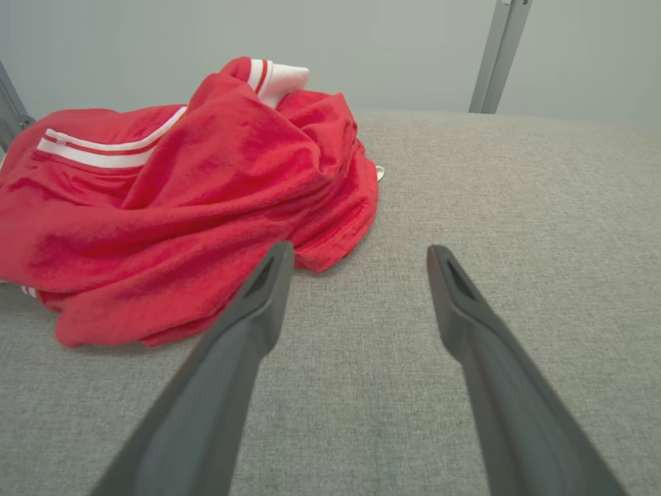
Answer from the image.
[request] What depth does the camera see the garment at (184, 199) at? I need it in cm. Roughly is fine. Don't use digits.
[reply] nineteen centimetres
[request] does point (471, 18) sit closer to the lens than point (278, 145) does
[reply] no
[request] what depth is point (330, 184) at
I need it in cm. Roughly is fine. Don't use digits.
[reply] twenty-one centimetres
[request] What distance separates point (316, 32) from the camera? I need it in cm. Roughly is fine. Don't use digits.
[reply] sixty centimetres
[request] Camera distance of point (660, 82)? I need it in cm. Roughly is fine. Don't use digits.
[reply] sixty-seven centimetres
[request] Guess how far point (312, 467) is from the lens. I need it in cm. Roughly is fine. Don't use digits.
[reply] fifteen centimetres
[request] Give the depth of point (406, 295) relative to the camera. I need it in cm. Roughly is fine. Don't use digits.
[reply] twenty-one centimetres
